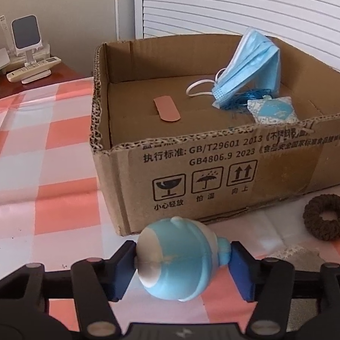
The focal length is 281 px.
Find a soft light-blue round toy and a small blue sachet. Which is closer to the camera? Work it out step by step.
Soft light-blue round toy: pixel (175, 259), depth ≈ 12.9 cm
Small blue sachet: pixel (273, 111), depth ≈ 25.0 cm
Depths: 12.9 < 25.0
Closer to the camera: soft light-blue round toy
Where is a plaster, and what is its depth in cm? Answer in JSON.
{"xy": [166, 108], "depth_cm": 29.1}
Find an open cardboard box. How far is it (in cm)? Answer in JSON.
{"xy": [224, 162], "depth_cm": 16.8}
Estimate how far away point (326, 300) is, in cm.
7.1
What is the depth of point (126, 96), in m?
0.324
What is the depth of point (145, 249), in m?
0.133
